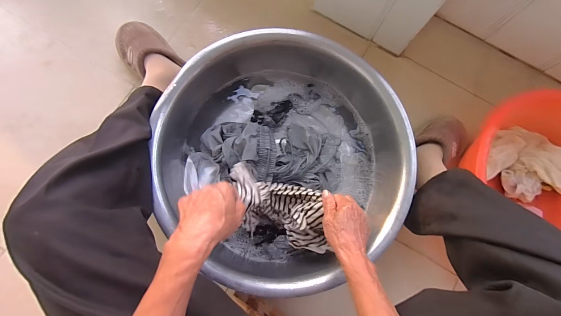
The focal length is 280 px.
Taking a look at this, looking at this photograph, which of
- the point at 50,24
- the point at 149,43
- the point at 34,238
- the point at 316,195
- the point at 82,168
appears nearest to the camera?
the point at 34,238

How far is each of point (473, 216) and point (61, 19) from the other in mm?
1166

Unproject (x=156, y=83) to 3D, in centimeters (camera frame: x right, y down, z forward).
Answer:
(-28.8, -17.2, 64.1)

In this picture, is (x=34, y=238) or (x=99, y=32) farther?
(x=99, y=32)

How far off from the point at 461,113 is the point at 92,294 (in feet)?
3.103

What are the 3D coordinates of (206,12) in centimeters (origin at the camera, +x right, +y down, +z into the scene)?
(-23.1, -45.6, 86.6)

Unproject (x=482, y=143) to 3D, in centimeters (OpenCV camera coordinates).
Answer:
(46.9, -3.5, 64.2)

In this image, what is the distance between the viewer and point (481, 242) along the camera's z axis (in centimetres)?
44.1

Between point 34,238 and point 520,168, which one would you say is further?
point 520,168

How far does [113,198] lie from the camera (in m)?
0.442

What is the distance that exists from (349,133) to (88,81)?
722 millimetres

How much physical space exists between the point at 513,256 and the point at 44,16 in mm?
1246

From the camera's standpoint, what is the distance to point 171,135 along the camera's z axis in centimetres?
61.7

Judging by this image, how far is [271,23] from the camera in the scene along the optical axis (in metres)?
0.849

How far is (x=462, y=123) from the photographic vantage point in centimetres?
79.4

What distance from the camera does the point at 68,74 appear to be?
0.766 metres

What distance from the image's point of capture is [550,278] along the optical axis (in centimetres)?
34.3

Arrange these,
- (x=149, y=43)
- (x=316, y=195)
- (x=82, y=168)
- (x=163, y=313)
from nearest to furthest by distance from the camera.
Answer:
(x=163, y=313), (x=82, y=168), (x=316, y=195), (x=149, y=43)

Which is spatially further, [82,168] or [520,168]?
[520,168]

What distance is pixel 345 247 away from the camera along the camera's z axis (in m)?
0.455

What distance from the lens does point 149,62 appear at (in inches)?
26.31

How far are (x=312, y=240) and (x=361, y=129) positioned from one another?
317 mm

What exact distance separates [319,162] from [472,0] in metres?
0.559
